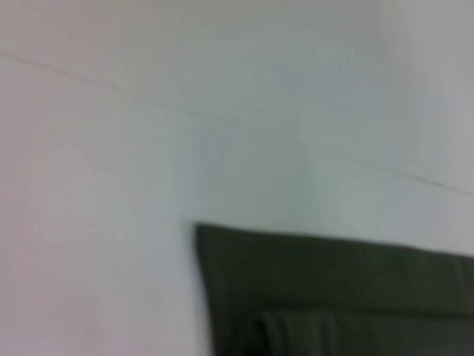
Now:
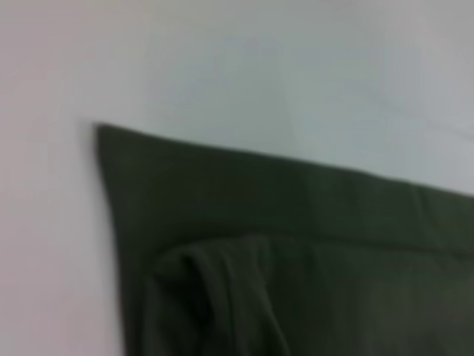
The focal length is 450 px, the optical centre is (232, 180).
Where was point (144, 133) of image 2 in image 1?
[230, 224]
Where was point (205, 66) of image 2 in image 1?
[273, 161]
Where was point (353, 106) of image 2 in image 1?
[400, 186]
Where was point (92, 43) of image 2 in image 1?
[187, 151]
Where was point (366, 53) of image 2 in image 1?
[409, 135]
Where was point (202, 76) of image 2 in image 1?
[271, 171]
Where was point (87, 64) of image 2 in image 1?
[185, 170]
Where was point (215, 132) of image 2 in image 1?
[284, 219]
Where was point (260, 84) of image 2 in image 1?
[318, 173]
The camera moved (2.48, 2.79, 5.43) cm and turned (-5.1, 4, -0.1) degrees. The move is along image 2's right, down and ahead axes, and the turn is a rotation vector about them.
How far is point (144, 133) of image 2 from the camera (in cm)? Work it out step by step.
Same point in image 1: (230, 224)
Lens distortion: small
With the camera's turn undone = (230, 224) rotated by (5.1, -4, 0.1) degrees = (199, 184)
Shift in x = 199 - 144 = 55 px
Pixels from centre = 199 - 232 = -33 px
Depth = (focal length × move right - pixels from centre × move ahead) / shift = (450 × 2.48 - (-33) × 5.43) / 55 = (1116 - (-179.19)) / 55 = 1295.19 / 55 = 23.5 cm
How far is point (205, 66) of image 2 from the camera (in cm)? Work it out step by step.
Same point in image 1: (273, 161)
Lens distortion: small
With the camera's turn undone = (273, 161) rotated by (5.1, -4, 0.1) degrees = (242, 121)
Shift in y = 121 - 66 = 55 px
Pixels from centre = 121 - 180 = -59 px
Depth = (focal length × move down - pixels from centre × move ahead) / shift = (450 × 2.79 - (-59) × 5.43) / 55 = (1255.5 - (-320.37)) / 55 = 1575.87 / 55 = 28.7 cm
